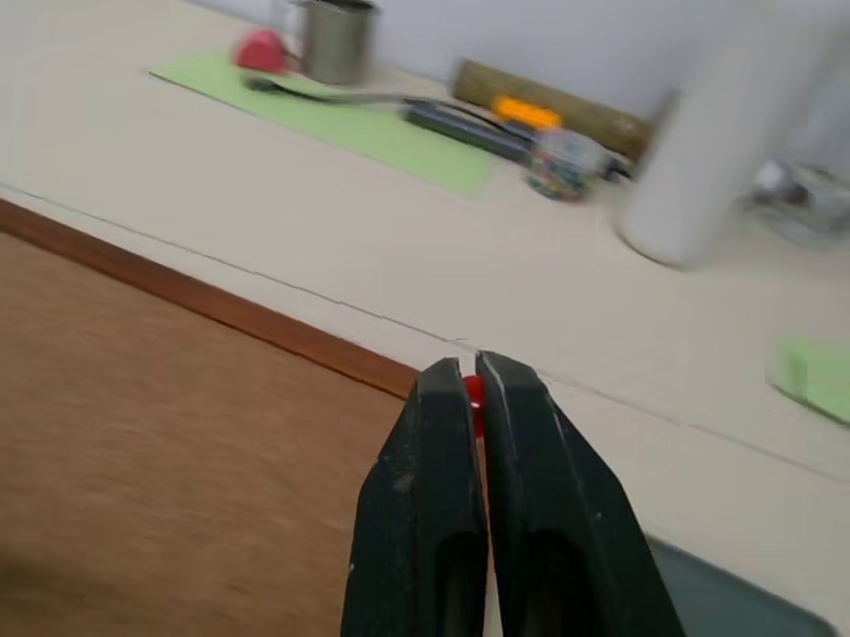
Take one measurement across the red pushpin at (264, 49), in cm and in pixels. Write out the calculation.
Physical size ≈ 4.4 cm
Edge pixels: (238, 47), (285, 52)
Size in the image = √((285 − 238)² + (52 − 47)²) = 47 px
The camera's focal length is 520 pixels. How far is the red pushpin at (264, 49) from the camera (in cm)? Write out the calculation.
Distance from the camera = focal length × physical size ÷ size in the image = 520 × 4.4 ÷ 47 = 48.7 cm
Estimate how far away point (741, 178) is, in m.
0.349
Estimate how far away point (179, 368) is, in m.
0.212
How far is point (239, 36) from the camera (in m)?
0.560
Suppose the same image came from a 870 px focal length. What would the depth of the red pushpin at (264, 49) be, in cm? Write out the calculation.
Distance from the camera = focal length × physical size ÷ size in the image = 870 × 4.4 ÷ 47 = 81.4 cm
